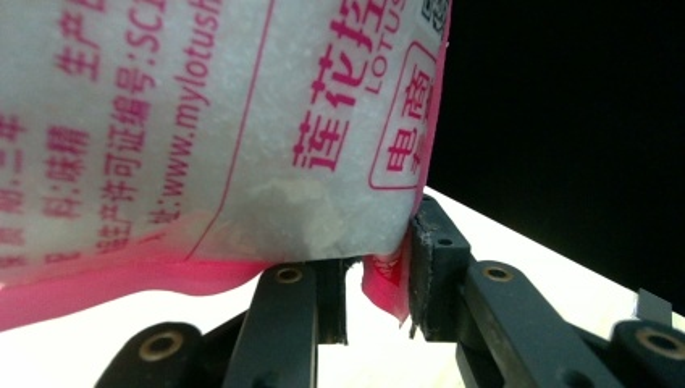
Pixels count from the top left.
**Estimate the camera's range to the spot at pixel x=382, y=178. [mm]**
77

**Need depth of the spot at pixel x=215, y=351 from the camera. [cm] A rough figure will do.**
6

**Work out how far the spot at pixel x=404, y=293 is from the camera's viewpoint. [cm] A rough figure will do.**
9

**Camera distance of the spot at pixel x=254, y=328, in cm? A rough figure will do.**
6

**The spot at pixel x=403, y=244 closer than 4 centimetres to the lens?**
No.

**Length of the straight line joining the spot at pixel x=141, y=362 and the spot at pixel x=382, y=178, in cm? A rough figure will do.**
5

